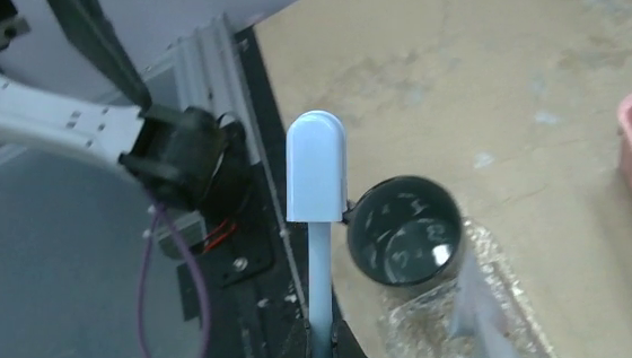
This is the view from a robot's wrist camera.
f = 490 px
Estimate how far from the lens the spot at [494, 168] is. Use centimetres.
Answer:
Approximately 45.8 cm
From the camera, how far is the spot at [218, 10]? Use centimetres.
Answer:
Approximately 70.5 cm
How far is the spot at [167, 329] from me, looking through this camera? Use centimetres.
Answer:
Approximately 52.5 cm
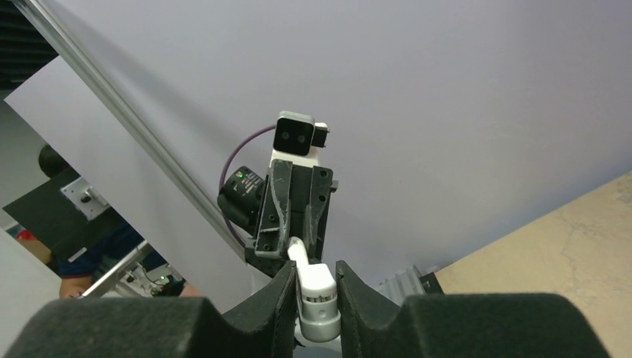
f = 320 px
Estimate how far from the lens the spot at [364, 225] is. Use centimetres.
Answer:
Approximately 75.2 cm
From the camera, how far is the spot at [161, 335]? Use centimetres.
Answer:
Approximately 3.1 cm
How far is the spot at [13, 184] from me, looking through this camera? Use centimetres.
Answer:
Approximately 288.7 cm
